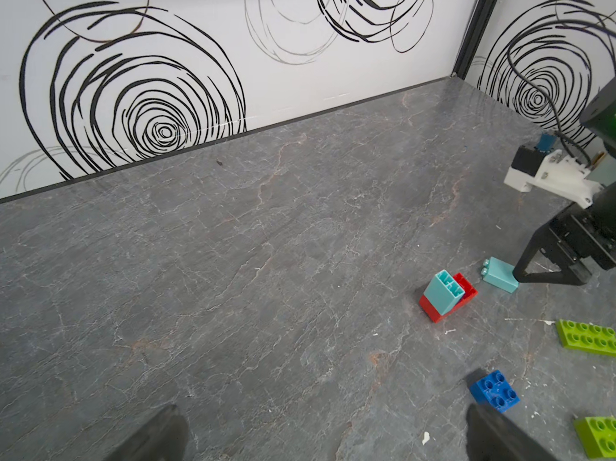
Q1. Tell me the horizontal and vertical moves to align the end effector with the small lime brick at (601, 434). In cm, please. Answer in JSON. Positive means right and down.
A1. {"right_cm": 26.6, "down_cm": 19.4}

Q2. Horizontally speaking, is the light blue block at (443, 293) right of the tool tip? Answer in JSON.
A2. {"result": true}

